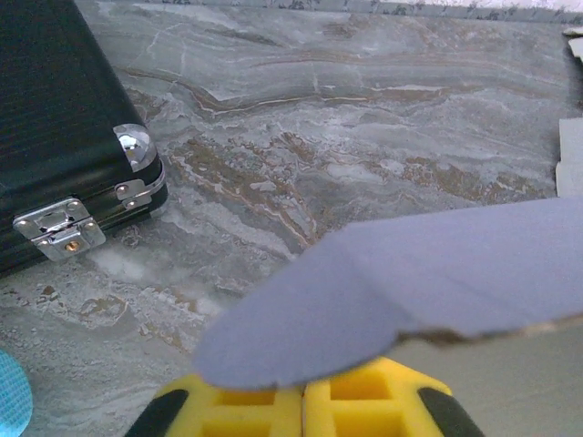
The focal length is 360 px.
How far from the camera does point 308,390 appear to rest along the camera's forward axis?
6.3 cm

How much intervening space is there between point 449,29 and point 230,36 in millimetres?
221

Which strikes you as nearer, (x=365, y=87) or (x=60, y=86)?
(x=60, y=86)

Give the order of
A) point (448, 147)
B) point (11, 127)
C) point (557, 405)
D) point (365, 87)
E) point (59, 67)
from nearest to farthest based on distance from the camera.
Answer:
1. point (11, 127)
2. point (59, 67)
3. point (557, 405)
4. point (448, 147)
5. point (365, 87)

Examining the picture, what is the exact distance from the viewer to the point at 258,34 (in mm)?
315

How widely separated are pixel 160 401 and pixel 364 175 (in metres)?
0.21

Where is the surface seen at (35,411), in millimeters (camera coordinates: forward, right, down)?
(155, -114, 85)

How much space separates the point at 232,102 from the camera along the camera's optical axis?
0.27m

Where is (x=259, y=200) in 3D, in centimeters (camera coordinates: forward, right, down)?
(22.6, -2.3, -1.2)

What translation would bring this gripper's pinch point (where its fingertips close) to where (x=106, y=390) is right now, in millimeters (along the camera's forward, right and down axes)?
(70, -89, 44)

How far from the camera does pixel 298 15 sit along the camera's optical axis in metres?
0.34

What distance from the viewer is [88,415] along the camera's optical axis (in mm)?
157

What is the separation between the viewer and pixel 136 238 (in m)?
0.20

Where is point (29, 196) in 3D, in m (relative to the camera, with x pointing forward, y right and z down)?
(0.143, -0.108, -0.009)

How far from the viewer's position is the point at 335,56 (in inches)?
12.26

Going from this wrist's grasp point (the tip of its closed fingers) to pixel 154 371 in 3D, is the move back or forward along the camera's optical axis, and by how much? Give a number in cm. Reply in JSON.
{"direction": "forward", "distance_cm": 7.6}

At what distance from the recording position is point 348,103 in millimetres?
283

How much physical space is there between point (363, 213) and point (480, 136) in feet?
0.43

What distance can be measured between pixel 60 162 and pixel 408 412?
0.510ft

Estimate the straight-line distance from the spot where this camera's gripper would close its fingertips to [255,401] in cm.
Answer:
3.3

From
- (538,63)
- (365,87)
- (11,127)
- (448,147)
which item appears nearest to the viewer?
(11,127)

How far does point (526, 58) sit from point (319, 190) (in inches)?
10.95

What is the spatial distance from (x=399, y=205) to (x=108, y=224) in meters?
0.17

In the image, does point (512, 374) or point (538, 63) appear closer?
point (512, 374)

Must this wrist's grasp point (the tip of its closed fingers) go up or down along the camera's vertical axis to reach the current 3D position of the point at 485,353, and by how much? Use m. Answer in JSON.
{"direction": "down", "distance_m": 0.045}

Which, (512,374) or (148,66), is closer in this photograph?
(512,374)

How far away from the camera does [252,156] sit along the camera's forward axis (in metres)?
0.24
